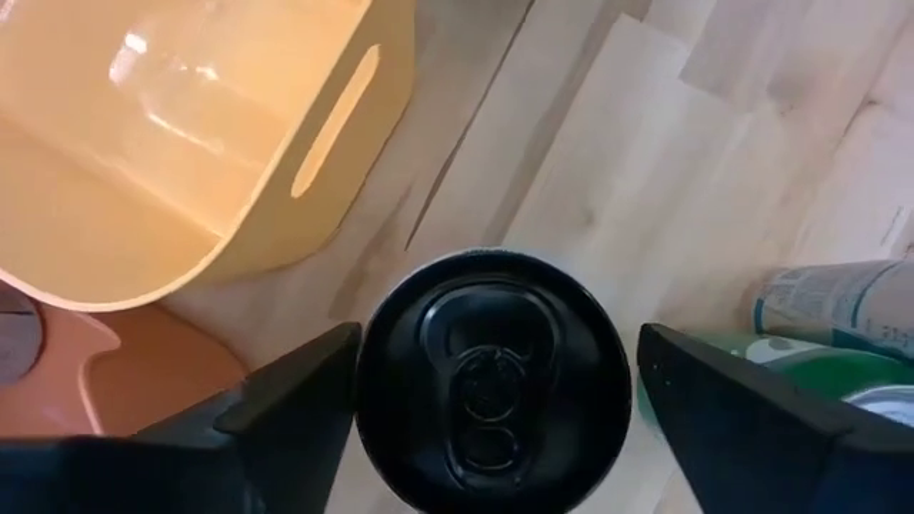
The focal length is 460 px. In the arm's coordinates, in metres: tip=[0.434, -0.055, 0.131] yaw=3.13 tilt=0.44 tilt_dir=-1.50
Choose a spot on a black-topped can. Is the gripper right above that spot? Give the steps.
Black-topped can: at (491, 379)
Spot straight below the gripper: (503, 341)
Error right in the picture ≈ -0.003 m
Error up in the picture ≈ -0.006 m
Picture right, in the arm's axes = (cos(yaw), sin(yaw)) = (cos(3.13), sin(3.13)) = (-1.000, 0.012)
Picture up, in the arm's axes = (-sin(yaw), cos(yaw)) = (-0.012, -1.000)
Move = error right · picture right + error up · picture up = -0.003 · (-1.000, 0.012) + (-0.006) · (-0.012, -1.000) = (0.003, 0.006) m
Target = tip + move = (0.434, -0.055) + (0.003, 0.006) = (0.437, -0.049) m
Length of the move = √(0.003² + 0.006²) = 0.007 m
Lined up (within 0.02 m)? 0.007 < 0.02, so yes
